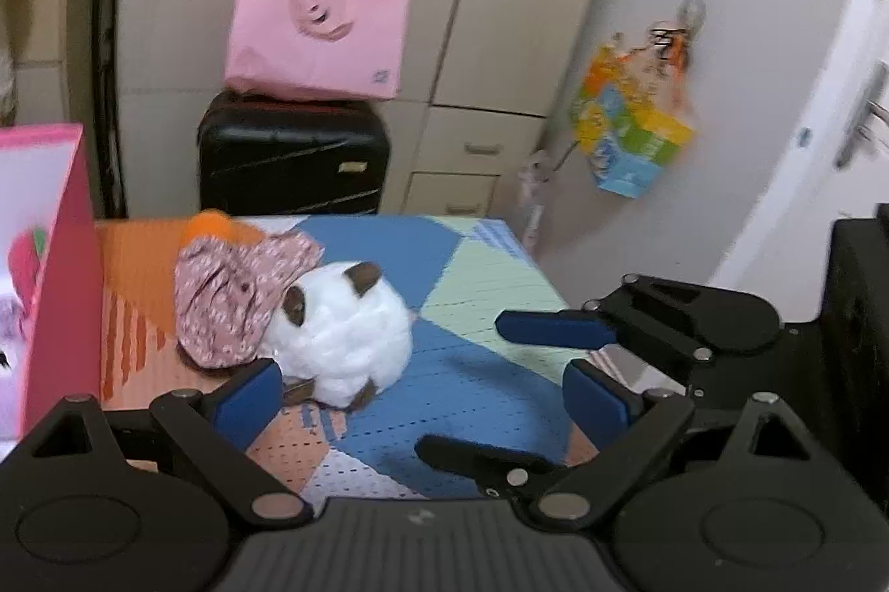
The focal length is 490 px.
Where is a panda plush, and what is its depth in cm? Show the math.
Location: (337, 336)
Edges: (295, 283), (376, 394)
Apparent span = √((376 − 295)² + (394 − 283)²) = 137 px
Physical span ≈ 6.9 cm
Depth = focal length × physical span / apparent span = 490 × 6.9 / 137 = 24.7 cm
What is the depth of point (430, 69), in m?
1.017
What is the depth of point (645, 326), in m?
0.182
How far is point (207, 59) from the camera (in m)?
0.840
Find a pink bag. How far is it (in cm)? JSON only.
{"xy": [319, 26], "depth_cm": 77.3}
